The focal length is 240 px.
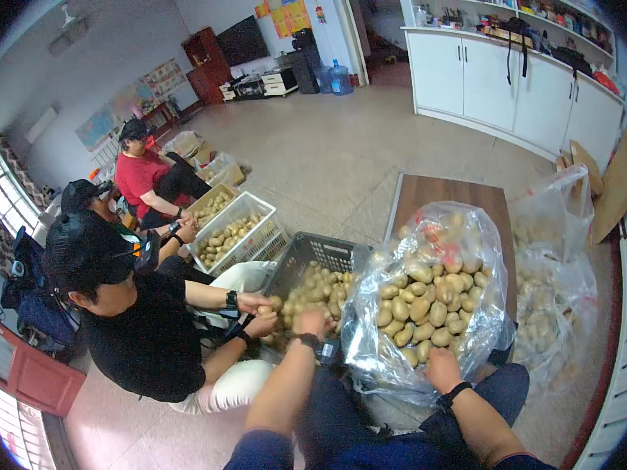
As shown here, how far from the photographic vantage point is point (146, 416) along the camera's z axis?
2.697 feet

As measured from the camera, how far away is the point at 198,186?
1605 mm

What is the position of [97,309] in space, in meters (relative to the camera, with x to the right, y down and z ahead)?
(-0.461, 0.157, 0.339)

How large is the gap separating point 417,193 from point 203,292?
0.940 m

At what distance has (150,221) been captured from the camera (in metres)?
1.349

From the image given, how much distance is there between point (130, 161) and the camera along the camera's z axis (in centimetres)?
115.0

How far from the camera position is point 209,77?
389.3 cm

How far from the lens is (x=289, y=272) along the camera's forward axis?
1.023 metres

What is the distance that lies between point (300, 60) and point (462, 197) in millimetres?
3229

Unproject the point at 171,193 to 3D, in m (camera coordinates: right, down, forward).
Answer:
(-0.954, -0.285, 1.400)

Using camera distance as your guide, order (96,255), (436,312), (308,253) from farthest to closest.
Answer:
(308,253)
(436,312)
(96,255)

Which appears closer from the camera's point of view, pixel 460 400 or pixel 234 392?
pixel 460 400

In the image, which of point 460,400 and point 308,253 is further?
point 308,253

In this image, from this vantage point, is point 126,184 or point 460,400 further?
point 126,184

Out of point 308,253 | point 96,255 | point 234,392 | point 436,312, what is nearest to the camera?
point 96,255

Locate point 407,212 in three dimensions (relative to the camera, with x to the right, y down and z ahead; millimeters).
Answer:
(386, -92, 936)

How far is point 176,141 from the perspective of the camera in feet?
6.860

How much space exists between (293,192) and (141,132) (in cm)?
394.0

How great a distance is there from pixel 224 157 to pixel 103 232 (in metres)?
1.706

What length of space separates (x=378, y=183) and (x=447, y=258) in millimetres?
904

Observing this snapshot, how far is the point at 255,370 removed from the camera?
512 mm

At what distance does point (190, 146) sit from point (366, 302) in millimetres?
2161

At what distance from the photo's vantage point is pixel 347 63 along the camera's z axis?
260.2 centimetres
